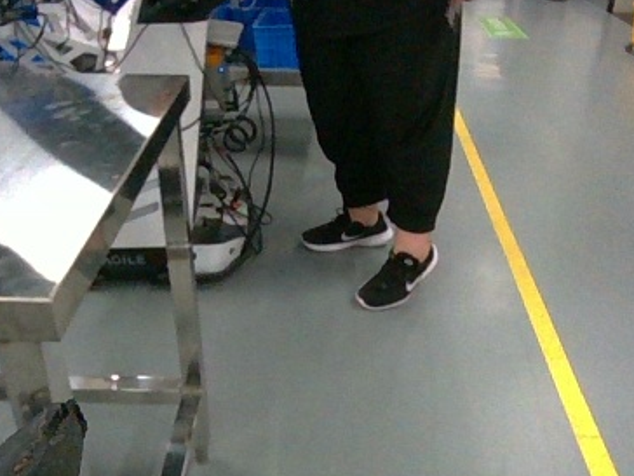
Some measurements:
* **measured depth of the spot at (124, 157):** 76.2 cm
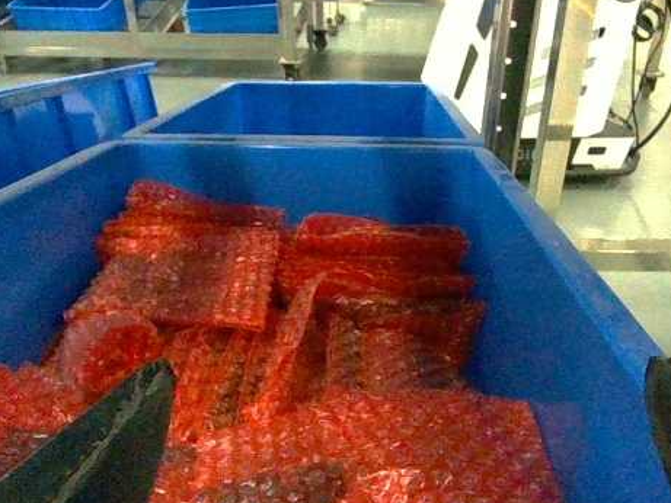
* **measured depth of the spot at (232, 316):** 39.2 cm
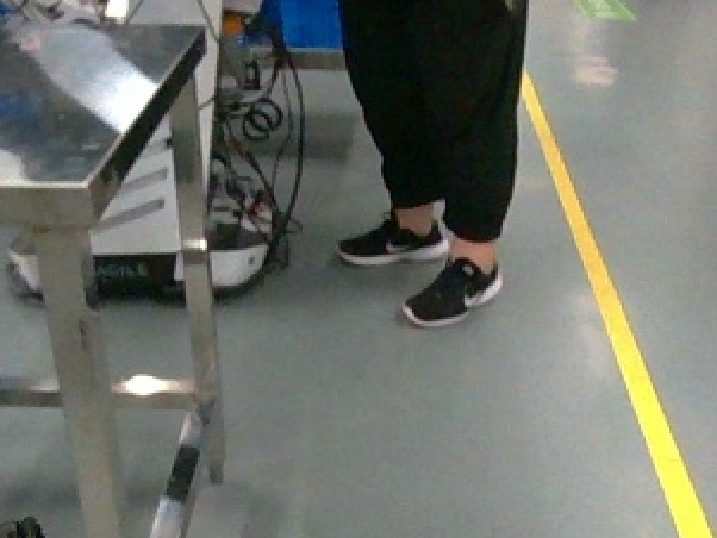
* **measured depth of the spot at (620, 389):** 198.7 cm
